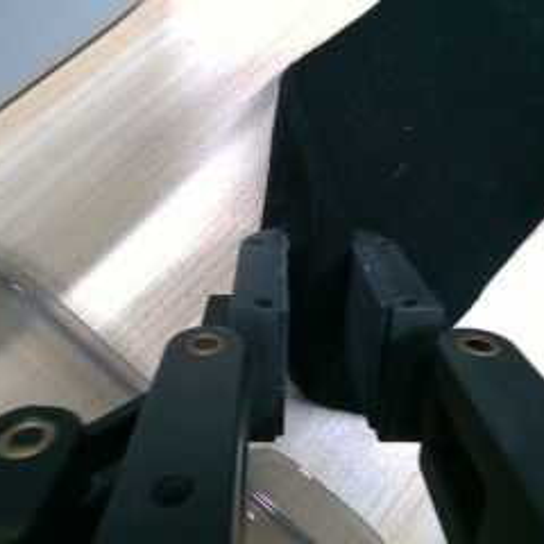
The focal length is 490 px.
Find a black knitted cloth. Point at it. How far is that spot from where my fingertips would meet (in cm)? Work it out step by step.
Where the fingertips would meet: at (324, 280), depth ≈ 11.2 cm
Black knitted cloth: at (449, 107), depth ≈ 13.2 cm
Forward = object depth - fingertip depth = 13.2 - 11.2 = 2.0 cm
Right of the fingertips ≈ 3.6 cm
Down from the fingertips ≈ -4.6 cm
Total distance = √(forward² + right² + down²) = √(2.0² + 3.6² + (-4.6)²) = 6.2 cm
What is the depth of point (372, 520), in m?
0.118
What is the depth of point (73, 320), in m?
0.113
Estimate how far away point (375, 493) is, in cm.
11.9
